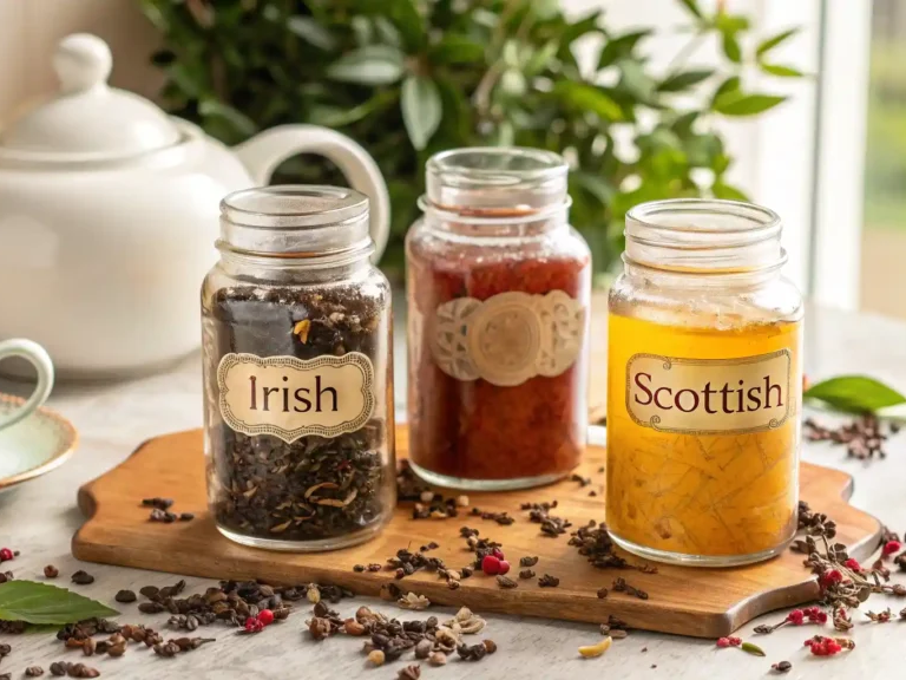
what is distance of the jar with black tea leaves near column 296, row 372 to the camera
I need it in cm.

81.4 centimeters

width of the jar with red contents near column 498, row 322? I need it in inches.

2.7 inches

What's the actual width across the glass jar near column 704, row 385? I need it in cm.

6.7 centimeters

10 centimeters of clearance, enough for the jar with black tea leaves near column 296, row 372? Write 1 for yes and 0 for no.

1

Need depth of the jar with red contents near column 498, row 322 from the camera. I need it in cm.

88.0 centimeters

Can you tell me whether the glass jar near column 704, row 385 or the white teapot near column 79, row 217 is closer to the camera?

the glass jar

